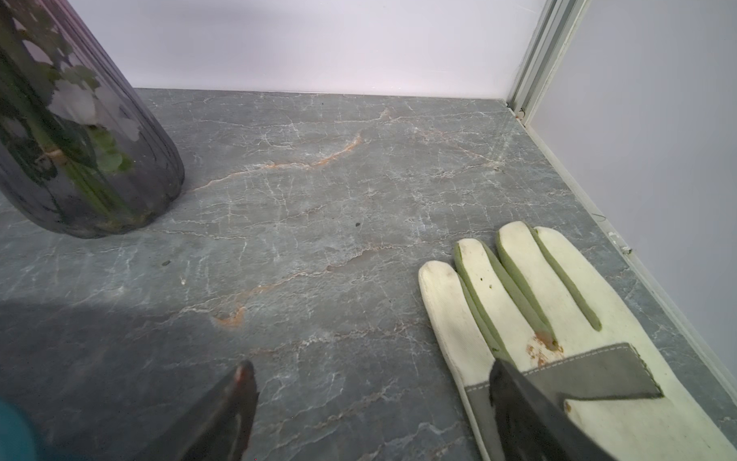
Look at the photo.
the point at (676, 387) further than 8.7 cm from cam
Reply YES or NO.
YES

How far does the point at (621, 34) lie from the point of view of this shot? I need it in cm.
30 cm

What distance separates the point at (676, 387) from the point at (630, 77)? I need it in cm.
30 cm

